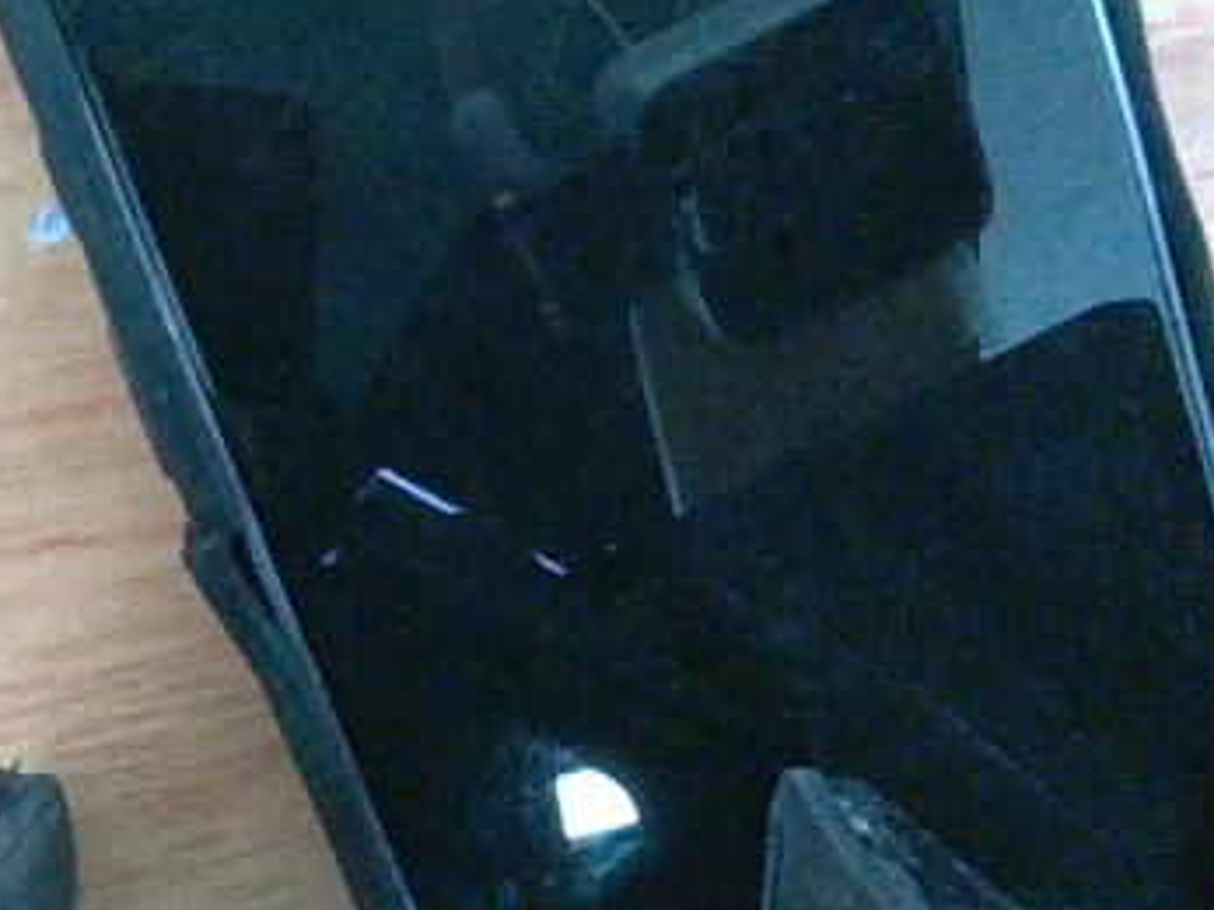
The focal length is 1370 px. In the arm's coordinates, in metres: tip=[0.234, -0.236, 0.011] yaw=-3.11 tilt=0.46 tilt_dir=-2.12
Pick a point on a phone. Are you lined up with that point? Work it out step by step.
Phone: at (701, 593)
Spot straight below the gripper: (417, 856)
Offset right in the picture ≈ 0.021 m
Offset up in the picture ≈ 0.017 m
Picture right, in the arm's axes = (cos(yaw), sin(yaw)) = (cos(-3.11), sin(-3.11)) = (-1.000, -0.032)
Picture up, in the arm's axes = (-sin(yaw), cos(yaw)) = (0.032, -1.000)
Move = offset right × picture right + offset up × picture up = 0.021 × (-1.000, -0.032) + 0.017 × (0.032, -1.000) = (-0.020, -0.018) m
Goal = tip + move = (0.234, -0.236) + (-0.020, -0.018) = (0.214, -0.254) m
Distance to move = √((-0.020)² + (-0.018)²) = 0.027 m
Lined up (within 0.02 m)? 0.027 ≥ 0.02, so no
